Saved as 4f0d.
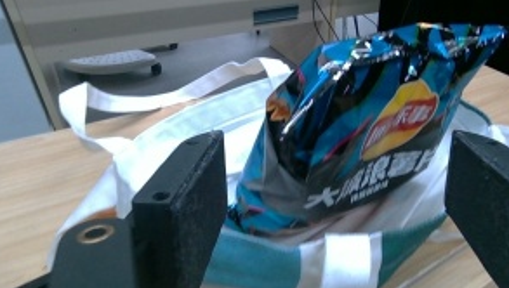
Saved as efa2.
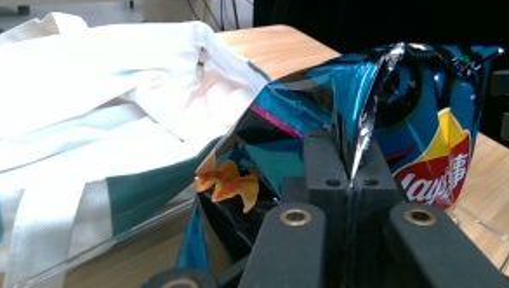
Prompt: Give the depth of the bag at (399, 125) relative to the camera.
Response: 126 mm

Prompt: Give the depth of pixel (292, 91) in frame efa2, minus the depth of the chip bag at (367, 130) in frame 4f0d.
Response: -70 mm

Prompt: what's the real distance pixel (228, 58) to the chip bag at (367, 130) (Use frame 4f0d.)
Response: 1894 mm

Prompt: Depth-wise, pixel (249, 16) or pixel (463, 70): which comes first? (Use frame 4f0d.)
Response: pixel (463, 70)

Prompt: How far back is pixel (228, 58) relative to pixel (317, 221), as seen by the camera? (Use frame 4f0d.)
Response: 1775 mm

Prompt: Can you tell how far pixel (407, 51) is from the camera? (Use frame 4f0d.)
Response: 186 mm

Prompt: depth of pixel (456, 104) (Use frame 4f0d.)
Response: 233 mm

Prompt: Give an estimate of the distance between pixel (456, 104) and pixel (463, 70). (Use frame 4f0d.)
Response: 31 mm

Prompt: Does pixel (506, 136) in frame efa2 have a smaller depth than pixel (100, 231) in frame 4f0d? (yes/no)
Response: no

